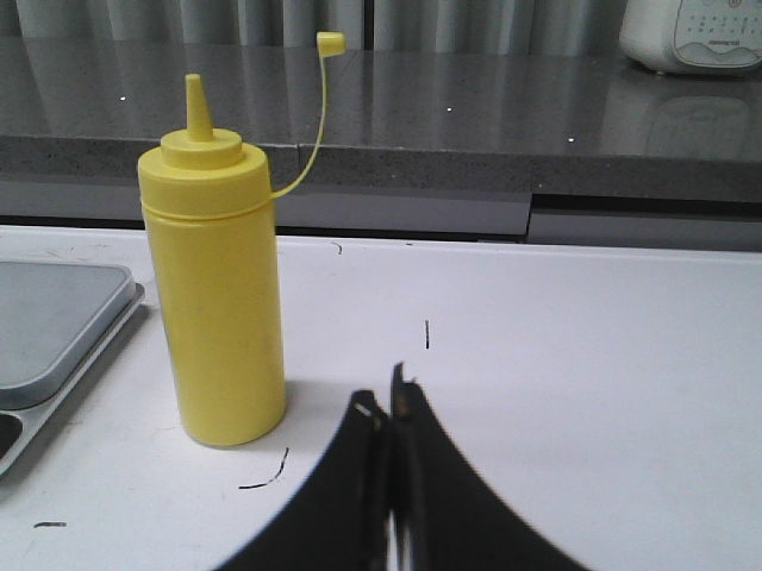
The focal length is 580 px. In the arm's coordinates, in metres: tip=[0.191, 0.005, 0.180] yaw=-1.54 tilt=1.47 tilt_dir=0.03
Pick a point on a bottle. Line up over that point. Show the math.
Bottle: pixel (217, 293)
Going straight down, the gripper lands: below the picture
Error right in the picture ≈ -0.084 m
Error up in the picture ≈ 0.167 m
Picture right, in the arm's axes = (cos(yaw), sin(yaw)) = (cos(-1.54), sin(-1.54)) = (0.031, -1.000)
Picture up, in the arm's axes = (-sin(yaw), cos(yaw)) = (1.000, 0.031)
Move = error right × picture right + error up × picture up = -0.084 × (0.031, -1.000) + 0.167 × (1.000, 0.031) = (0.164, 0.089) m
Goal = tip + move = (0.191, 0.005) + (0.164, 0.089) = (0.355, 0.094) m
Distance to move = √(0.164² + 0.089²) = 0.187 m
Lined up before moving (within 0.02 m)? 0.187 ≥ 0.02, so no
